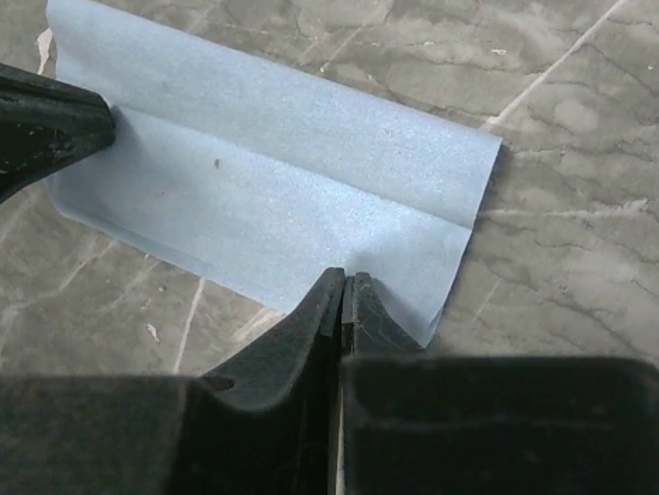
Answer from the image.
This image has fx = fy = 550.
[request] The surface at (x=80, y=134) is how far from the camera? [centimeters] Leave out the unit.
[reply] 16.0
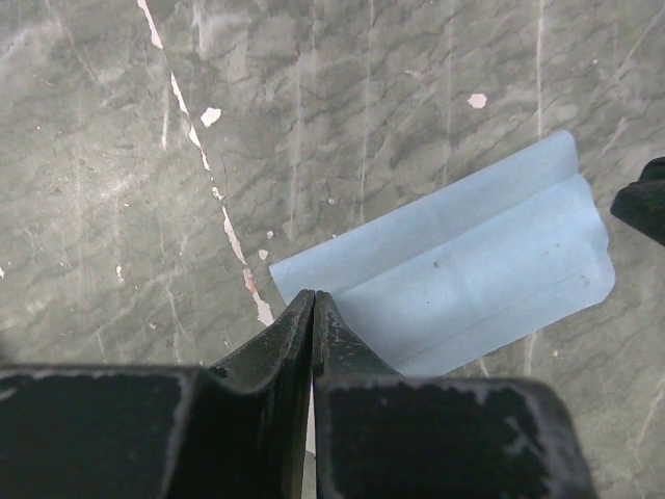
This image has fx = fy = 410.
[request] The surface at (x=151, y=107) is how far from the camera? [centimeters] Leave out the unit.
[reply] 16.5
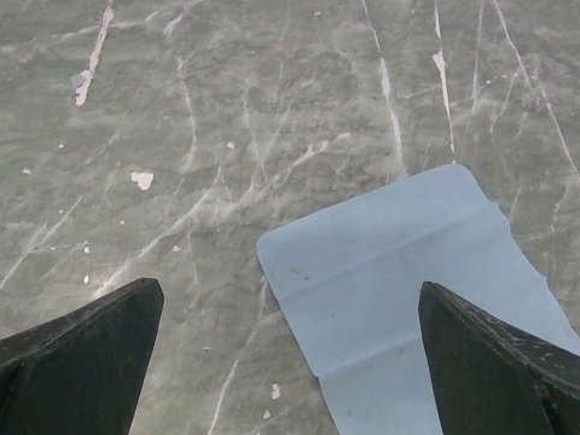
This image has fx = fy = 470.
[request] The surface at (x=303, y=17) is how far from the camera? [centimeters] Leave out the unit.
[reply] 32.8
